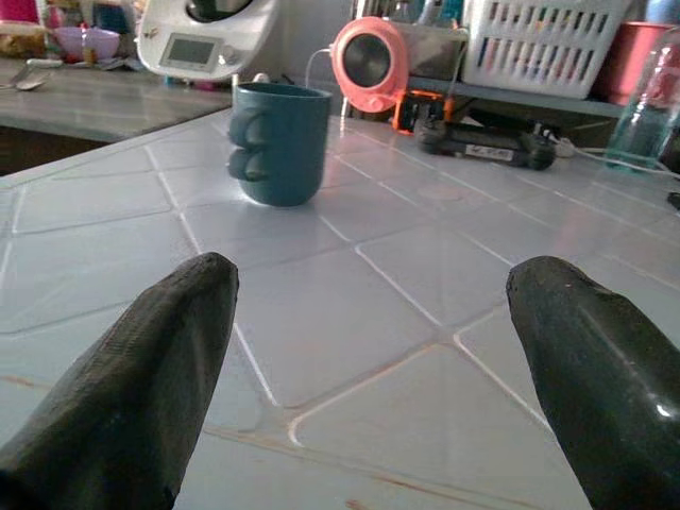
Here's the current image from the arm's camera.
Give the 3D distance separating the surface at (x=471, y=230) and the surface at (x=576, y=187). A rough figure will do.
Somewhere around 25cm.
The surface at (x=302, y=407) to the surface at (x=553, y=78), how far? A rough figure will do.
Straight line: 72cm.
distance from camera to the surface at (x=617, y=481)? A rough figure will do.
It's roughly 6cm from the lens.
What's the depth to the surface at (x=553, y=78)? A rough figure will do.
About 69cm from the camera.
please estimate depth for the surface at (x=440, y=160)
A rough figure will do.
About 56cm.
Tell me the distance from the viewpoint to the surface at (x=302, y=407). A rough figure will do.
Estimated at 17cm.
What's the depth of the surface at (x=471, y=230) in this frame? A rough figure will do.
Depth: 36cm.
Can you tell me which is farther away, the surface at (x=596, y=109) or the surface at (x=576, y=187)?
The surface at (x=596, y=109) is the more distant one.
